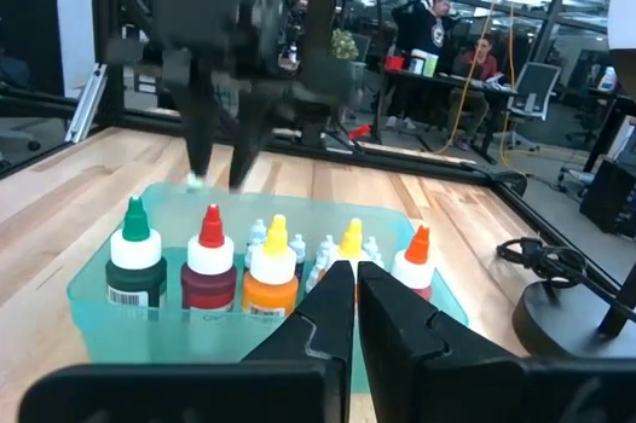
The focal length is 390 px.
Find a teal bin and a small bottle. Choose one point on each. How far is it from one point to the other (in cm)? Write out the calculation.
Teal bin: at (131, 334), depth ≈ 21.9 cm
Small bottle: at (137, 267), depth ≈ 21.6 cm
Offset in the image plane ≈ 3.8 cm
Depth offset = 21.9 - 21.6 = 0.3 cm
Distance = √(offset in the image plane² + depth offset²) = √(3.8² + 0.3²) = 3.8 cm
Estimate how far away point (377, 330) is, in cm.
8.3
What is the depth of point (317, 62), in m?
0.257
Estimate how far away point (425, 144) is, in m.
3.623
